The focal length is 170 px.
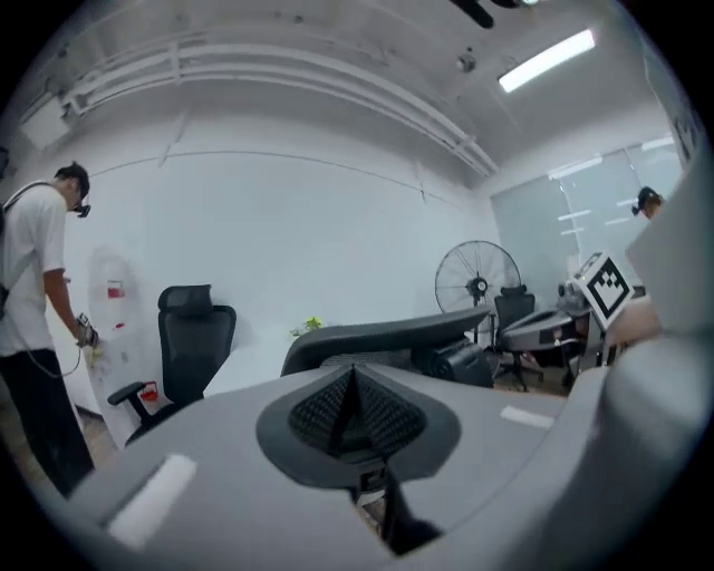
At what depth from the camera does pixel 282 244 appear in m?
1.10

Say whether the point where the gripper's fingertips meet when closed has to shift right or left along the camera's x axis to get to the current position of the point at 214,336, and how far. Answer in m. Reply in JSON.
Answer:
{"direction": "left", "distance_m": 0.800}

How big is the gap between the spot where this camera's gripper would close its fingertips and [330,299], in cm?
111.4

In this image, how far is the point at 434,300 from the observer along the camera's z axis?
65.69 inches

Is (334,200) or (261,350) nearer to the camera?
(261,350)

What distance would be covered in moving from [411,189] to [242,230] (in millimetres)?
1766

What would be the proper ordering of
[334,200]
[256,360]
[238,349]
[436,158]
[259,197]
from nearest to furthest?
[256,360] < [238,349] < [259,197] < [334,200] < [436,158]

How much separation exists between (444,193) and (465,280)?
1457 mm

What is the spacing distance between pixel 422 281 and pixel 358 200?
99.3 centimetres

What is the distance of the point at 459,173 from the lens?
2.43 metres

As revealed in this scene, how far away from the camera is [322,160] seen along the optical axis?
51.65 inches

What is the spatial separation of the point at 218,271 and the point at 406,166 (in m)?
2.24

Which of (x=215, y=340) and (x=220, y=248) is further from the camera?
(x=220, y=248)

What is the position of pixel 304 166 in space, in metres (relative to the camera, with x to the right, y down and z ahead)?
(-0.427, -0.978, 1.227)

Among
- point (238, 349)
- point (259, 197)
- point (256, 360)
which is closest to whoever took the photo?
point (256, 360)

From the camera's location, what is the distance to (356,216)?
137.9 cm

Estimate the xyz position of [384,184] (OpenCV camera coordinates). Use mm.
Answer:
(307, -1009, 1580)

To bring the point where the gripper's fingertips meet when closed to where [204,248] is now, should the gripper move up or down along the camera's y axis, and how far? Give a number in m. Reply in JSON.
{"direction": "up", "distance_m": 0.276}

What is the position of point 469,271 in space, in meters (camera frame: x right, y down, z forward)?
(1.049, -0.097, 1.366)

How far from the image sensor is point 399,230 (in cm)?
157.5

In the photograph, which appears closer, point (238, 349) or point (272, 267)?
point (238, 349)

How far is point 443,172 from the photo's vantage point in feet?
7.19

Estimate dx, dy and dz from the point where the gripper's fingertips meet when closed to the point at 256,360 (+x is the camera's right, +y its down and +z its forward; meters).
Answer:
(-0.484, 0.329, 0.593)

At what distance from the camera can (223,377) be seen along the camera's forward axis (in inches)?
19.83

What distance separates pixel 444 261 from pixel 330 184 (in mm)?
1225

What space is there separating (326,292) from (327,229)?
48.9cm

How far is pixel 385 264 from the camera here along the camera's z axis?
4.739ft
